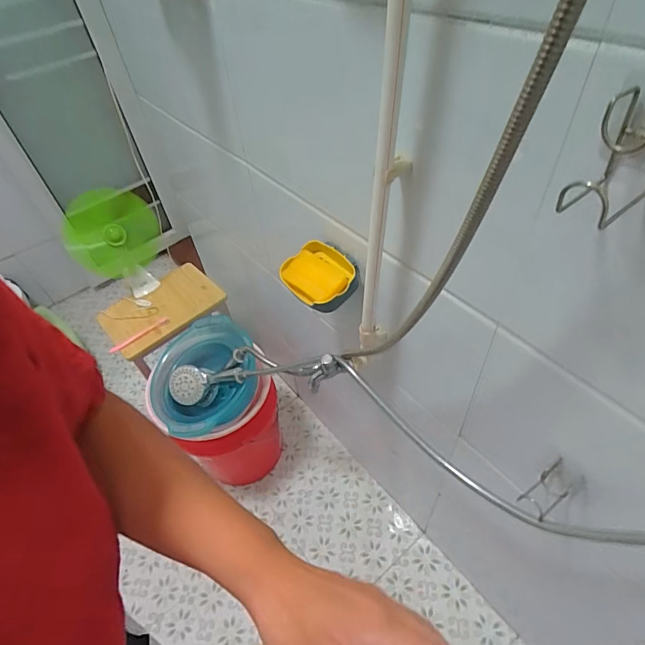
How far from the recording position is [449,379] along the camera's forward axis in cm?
72.9

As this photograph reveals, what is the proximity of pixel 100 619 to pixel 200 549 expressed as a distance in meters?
0.071

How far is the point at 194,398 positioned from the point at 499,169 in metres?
0.955

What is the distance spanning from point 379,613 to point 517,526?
0.978 metres

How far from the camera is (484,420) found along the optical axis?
2.205 feet

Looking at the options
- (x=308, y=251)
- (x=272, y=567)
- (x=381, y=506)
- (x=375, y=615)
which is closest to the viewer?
(x=375, y=615)

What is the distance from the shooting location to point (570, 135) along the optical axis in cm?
34.6

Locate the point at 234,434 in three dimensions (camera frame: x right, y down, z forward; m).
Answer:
(-0.220, 0.283, 1.047)

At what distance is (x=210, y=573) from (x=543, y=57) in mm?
380

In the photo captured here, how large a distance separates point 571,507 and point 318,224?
122.1 cm

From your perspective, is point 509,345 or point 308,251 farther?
point 308,251

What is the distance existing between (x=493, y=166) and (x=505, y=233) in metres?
0.175

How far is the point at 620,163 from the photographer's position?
315 millimetres

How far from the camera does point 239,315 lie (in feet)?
5.972

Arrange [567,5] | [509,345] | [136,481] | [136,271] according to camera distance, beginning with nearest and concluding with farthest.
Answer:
1. [567,5]
2. [136,481]
3. [509,345]
4. [136,271]

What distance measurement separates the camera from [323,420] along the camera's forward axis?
145.6 centimetres

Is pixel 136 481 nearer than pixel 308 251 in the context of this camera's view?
Yes

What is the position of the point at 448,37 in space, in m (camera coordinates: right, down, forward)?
(0.111, -0.252, 0.367)

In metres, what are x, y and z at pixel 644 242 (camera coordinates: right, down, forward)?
(0.260, -0.065, 0.336)

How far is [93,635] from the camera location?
259mm

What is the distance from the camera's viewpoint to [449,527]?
1.167m

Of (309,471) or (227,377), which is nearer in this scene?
(227,377)

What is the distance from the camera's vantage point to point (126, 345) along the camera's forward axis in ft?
3.916
